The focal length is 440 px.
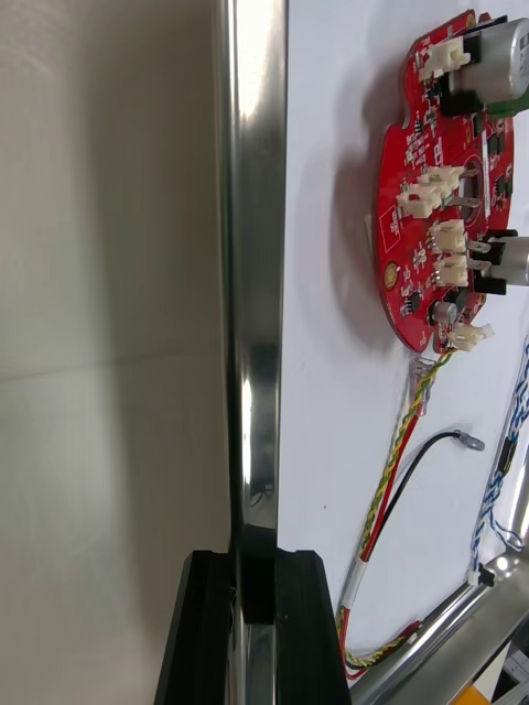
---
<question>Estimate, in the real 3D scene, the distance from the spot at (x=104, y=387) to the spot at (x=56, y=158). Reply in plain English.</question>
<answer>About 65 mm.</answer>
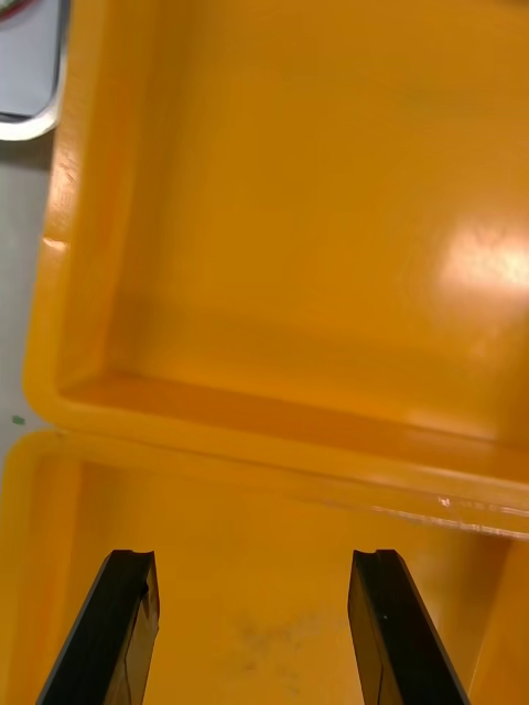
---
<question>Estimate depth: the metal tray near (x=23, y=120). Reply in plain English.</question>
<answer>The depth is 260 mm.</answer>
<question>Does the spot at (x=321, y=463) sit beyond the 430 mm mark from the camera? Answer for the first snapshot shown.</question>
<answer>no</answer>
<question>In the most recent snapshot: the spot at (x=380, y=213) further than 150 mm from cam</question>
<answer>yes</answer>
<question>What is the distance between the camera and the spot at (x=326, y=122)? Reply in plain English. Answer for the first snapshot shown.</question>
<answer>Roughly 142 mm.</answer>
